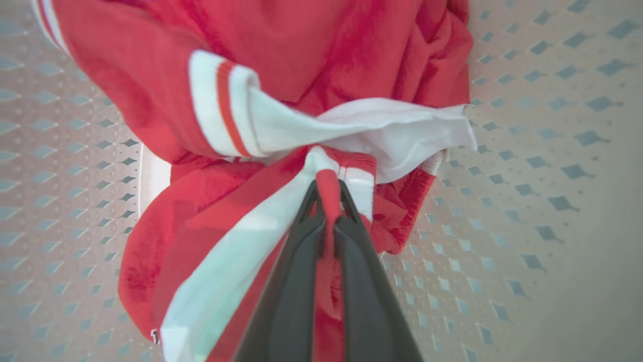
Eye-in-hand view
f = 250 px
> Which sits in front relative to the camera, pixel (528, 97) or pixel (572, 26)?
Pixel (572, 26).
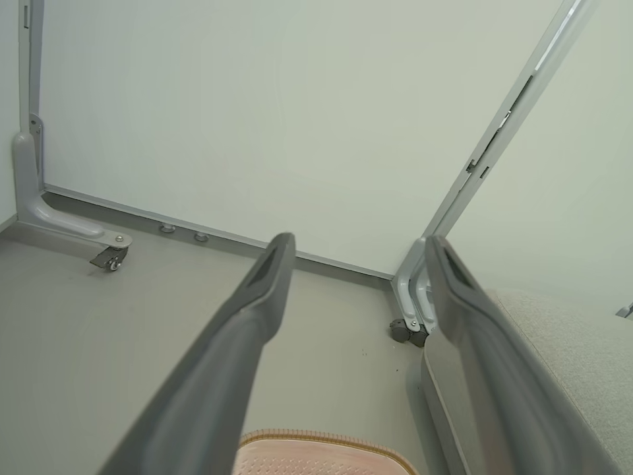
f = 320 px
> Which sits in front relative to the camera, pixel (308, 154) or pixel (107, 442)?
Pixel (107, 442).
